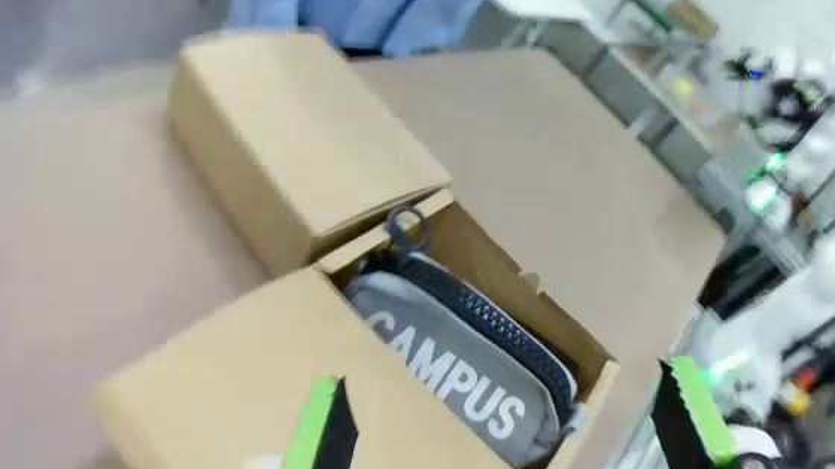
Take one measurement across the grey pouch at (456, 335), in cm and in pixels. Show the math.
Physical size ≈ 20.8 cm
Edge pixels: (377, 253), (559, 442)
Apparent size = √((559 - 377)² + (442 - 253)²) = 262 px
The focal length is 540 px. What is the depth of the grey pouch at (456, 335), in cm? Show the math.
Distance = focal length × physical size / apparent size = 540 × 20.8 / 262 = 42.9 cm
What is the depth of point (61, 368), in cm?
30.2
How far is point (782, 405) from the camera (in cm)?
96.9
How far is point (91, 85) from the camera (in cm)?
77.4
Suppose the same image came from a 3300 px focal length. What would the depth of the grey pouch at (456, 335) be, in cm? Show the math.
Distance = focal length × physical size / apparent size = 3300 × 20.8 / 262 = 262.0 cm
